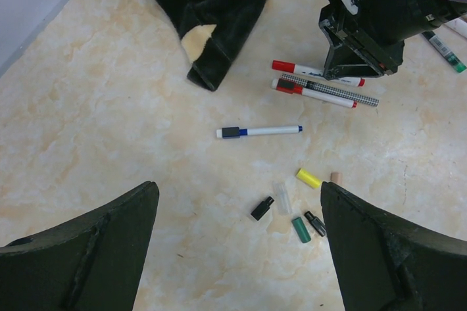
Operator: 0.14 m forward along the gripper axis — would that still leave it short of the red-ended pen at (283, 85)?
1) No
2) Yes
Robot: 2
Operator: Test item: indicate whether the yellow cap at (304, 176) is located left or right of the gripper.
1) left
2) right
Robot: 2
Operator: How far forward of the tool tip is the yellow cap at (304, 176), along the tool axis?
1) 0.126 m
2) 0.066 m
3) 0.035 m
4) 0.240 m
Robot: 1
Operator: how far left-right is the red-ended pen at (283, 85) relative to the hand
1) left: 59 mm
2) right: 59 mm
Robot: 2
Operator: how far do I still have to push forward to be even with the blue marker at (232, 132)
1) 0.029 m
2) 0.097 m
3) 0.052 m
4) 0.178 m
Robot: 4
